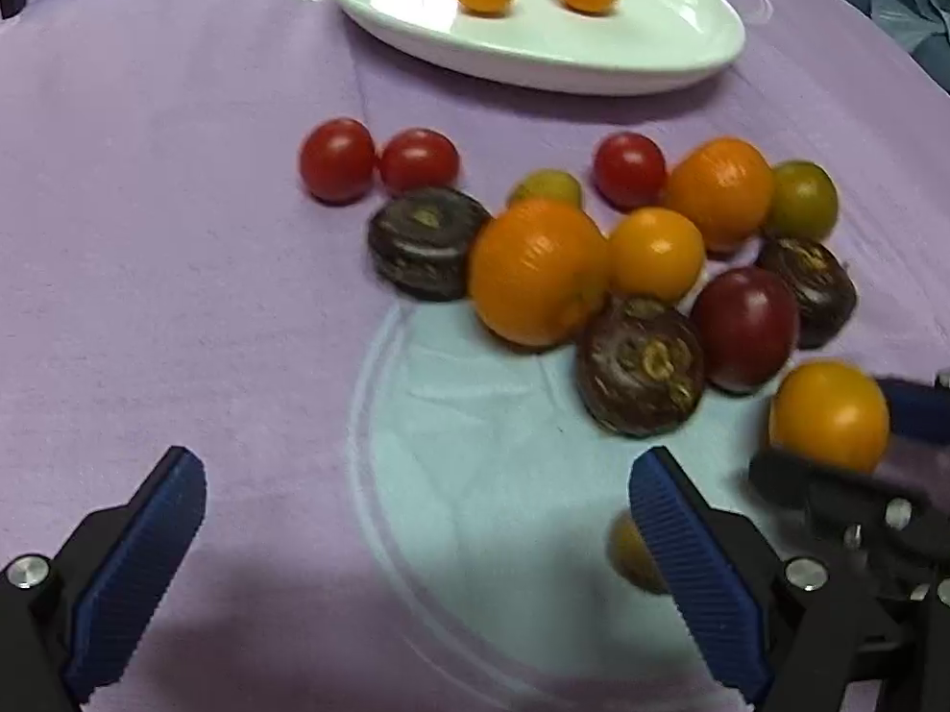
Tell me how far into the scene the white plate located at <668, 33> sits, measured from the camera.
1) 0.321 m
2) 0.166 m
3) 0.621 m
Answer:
1)
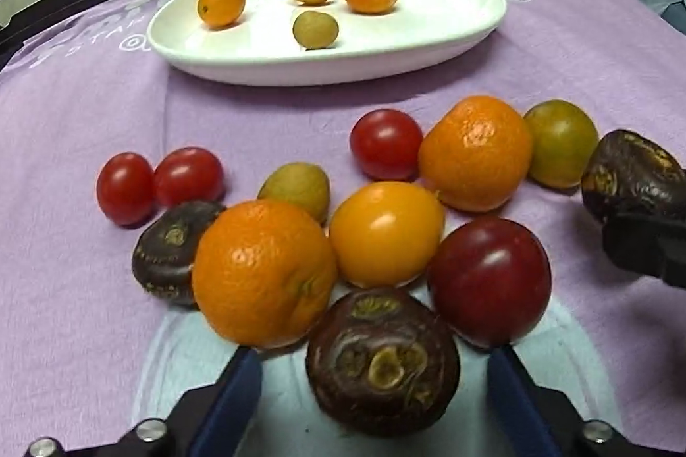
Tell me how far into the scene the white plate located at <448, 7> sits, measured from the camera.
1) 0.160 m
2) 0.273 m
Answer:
2)
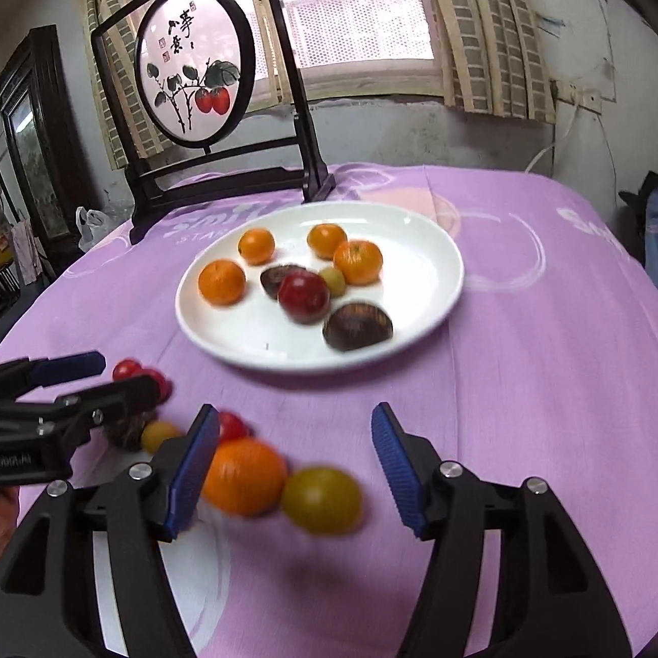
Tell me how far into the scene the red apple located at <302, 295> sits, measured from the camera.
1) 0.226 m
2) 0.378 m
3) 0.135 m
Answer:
1)
